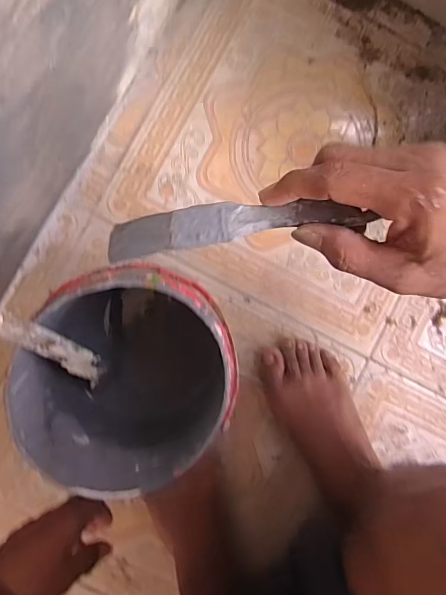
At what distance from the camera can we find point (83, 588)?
1.930ft

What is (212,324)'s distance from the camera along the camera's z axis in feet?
1.157

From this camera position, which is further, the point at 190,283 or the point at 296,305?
the point at 296,305

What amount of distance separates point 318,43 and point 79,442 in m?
0.536

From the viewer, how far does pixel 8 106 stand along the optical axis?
1.018 ft

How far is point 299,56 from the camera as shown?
50.0 centimetres

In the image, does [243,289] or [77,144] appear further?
[243,289]

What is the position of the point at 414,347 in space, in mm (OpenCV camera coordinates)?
(251, 59, 556)

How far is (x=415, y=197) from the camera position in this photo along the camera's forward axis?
0.184 metres

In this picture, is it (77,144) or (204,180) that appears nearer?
(77,144)

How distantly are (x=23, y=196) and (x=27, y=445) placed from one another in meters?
0.228

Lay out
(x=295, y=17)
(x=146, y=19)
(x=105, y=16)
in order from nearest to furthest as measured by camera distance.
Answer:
1. (x=105, y=16)
2. (x=146, y=19)
3. (x=295, y=17)

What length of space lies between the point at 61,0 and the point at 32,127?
0.111m

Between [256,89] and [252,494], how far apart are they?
0.513 meters

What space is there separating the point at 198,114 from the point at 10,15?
0.285 meters

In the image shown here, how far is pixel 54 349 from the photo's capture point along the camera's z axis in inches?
14.95

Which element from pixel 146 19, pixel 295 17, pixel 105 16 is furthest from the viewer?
pixel 295 17

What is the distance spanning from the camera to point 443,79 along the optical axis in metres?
0.506

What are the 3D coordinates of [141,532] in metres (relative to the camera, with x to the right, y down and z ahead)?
(-0.099, 0.281, 0.588)

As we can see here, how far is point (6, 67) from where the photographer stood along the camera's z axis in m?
0.278

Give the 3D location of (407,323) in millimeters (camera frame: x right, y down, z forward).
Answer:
(241, 29, 550)

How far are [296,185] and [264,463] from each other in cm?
44.2

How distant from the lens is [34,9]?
0.868 ft
